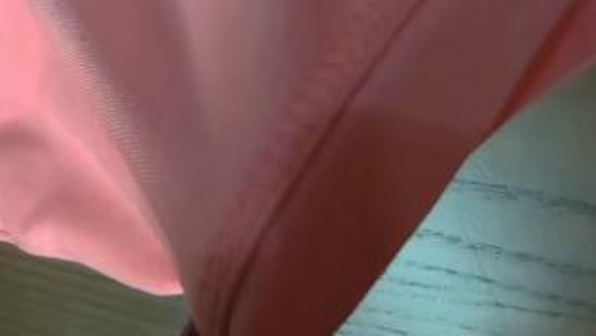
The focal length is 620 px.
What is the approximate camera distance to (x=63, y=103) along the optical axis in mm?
204

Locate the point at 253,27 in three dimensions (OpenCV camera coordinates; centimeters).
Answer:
(-1.2, -3.8, 16.5)

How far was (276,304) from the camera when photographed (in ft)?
0.275

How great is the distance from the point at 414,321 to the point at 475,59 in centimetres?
8.9

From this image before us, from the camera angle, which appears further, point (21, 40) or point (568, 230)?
point (21, 40)

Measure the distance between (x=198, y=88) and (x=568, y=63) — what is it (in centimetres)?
9.7

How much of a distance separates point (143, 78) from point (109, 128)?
0.023 m

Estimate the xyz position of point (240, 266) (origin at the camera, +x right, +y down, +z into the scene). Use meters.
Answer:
(-0.009, 0.015, 0.095)

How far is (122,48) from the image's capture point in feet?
0.588

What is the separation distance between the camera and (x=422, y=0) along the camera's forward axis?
140 millimetres

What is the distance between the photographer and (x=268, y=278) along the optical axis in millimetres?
93

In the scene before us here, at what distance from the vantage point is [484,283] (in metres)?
0.183

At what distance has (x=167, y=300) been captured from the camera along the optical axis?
227 mm

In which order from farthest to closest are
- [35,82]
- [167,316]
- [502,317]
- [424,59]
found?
[167,316], [35,82], [502,317], [424,59]

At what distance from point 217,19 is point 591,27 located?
0.094 metres

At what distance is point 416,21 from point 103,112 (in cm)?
10.3

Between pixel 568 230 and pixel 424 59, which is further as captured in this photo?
pixel 568 230

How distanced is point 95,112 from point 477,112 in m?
0.117

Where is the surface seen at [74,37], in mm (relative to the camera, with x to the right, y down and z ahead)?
(-69, -40, 182)

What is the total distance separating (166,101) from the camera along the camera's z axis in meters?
0.178

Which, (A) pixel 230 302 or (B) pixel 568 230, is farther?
(B) pixel 568 230

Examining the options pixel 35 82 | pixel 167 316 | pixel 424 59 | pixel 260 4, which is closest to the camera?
pixel 424 59

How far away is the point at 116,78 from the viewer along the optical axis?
18.1cm
